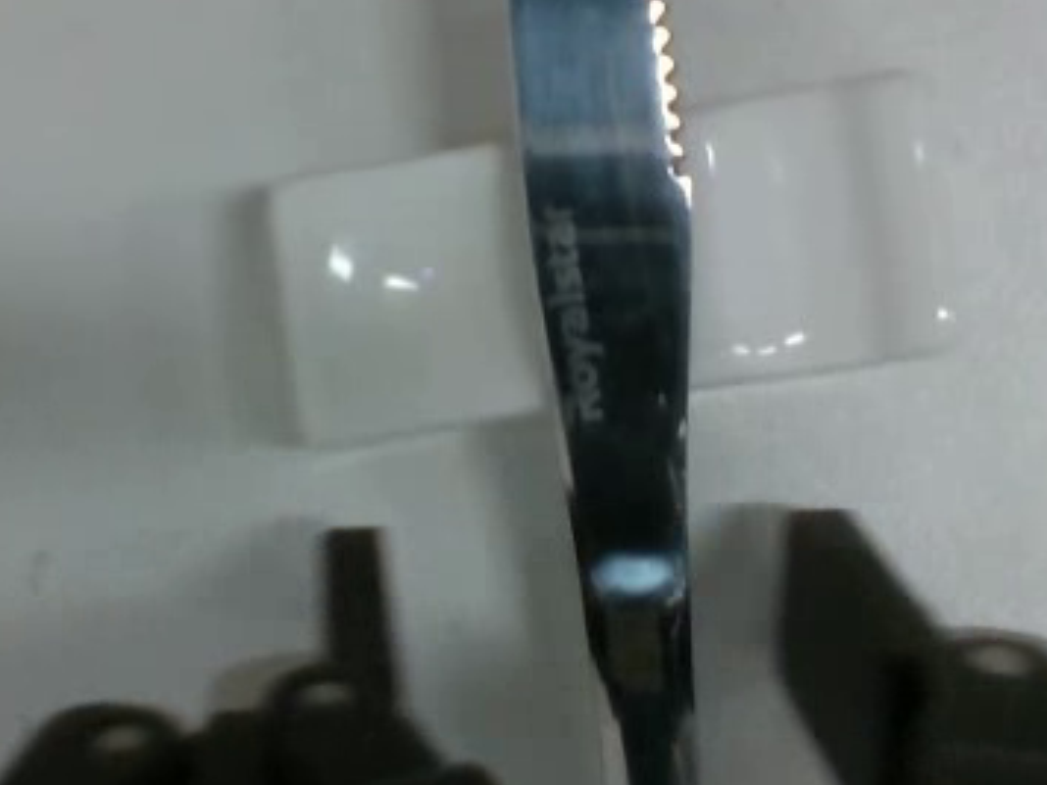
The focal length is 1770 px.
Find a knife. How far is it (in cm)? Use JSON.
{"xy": [607, 189], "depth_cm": 19.5}
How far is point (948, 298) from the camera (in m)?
0.195
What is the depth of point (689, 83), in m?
0.212
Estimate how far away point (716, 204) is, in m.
0.197
